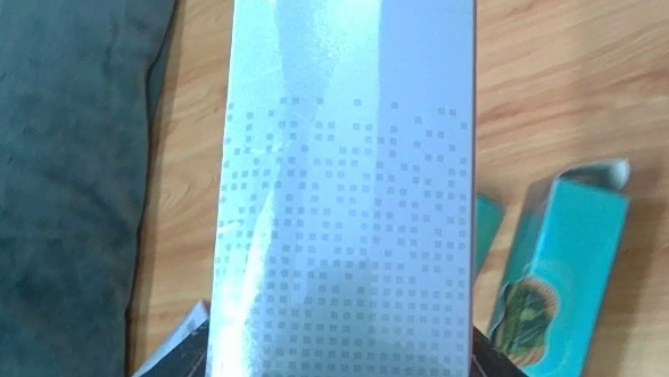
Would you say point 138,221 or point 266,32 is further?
point 138,221

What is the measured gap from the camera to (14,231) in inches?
25.58

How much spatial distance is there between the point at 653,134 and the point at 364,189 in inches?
14.15

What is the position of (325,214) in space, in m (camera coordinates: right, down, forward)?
(-0.001, 0.004, 0.105)

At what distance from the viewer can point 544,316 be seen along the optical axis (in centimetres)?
38.0

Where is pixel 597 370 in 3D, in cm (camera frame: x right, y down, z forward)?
(14.6, 10.1, 39.9)

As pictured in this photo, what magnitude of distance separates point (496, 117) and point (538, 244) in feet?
0.44

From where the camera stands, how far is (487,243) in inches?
18.37

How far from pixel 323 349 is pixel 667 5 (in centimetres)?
40.7

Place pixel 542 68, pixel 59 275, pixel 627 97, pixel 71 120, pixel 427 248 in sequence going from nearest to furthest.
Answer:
pixel 427 248 < pixel 627 97 < pixel 542 68 < pixel 59 275 < pixel 71 120

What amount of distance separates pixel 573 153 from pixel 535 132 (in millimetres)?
33

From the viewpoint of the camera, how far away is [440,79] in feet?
0.36

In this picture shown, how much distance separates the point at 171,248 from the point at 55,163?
0.435ft

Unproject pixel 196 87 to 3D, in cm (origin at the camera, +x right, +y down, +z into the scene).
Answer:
(-14.1, -10.2, 75.9)

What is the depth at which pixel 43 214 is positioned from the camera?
0.67m

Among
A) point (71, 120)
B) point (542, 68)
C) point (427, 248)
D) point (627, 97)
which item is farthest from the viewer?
point (71, 120)

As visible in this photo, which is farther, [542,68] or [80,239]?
[80,239]

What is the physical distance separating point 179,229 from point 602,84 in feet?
1.38

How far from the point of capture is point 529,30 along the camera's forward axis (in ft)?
1.63

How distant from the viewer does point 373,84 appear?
0.358ft

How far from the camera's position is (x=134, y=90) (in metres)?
0.76

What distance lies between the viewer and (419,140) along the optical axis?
0.352 feet

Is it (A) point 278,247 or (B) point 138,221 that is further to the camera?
(B) point 138,221
